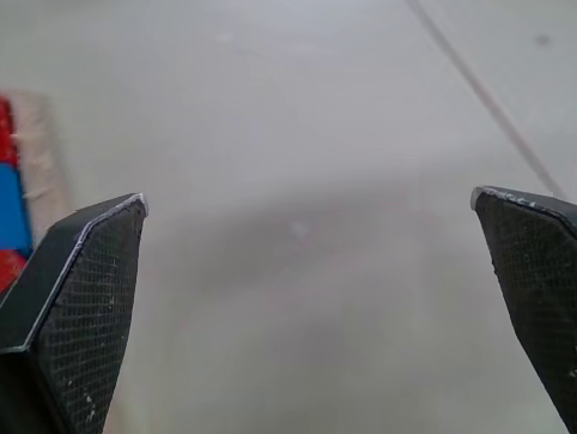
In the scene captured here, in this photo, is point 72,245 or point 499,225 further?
point 499,225

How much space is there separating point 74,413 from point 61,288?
0.68 inches

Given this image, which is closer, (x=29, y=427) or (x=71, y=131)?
(x=29, y=427)

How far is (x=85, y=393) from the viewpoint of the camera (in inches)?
2.62

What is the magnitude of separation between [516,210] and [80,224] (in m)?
0.076

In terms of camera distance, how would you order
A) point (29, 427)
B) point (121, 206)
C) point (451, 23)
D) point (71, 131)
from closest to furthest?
point (29, 427) → point (121, 206) → point (71, 131) → point (451, 23)

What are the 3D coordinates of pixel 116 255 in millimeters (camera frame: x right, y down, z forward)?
(-30, 7, 80)

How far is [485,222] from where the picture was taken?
0.102 m

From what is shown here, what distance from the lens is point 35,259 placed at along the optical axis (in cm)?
6.7

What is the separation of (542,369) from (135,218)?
3.06 inches

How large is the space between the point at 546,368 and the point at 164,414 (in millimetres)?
80

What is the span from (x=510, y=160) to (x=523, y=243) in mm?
100

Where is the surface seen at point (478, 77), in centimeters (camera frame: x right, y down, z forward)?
(7.9, -5.8, 19.8)

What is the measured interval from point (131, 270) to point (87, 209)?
1.4 centimetres

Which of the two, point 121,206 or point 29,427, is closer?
point 29,427

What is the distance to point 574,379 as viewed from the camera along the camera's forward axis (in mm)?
73

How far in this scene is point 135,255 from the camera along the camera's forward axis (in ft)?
0.300

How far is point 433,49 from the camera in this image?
0.671 ft

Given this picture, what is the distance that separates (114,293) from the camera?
0.258 ft

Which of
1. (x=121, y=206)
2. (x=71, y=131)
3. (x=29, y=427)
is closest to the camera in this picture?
(x=29, y=427)

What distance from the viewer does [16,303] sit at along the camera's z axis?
0.060m

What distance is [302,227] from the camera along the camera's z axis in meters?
0.145

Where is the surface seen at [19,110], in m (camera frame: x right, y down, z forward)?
(-0.087, -0.034, 0.146)
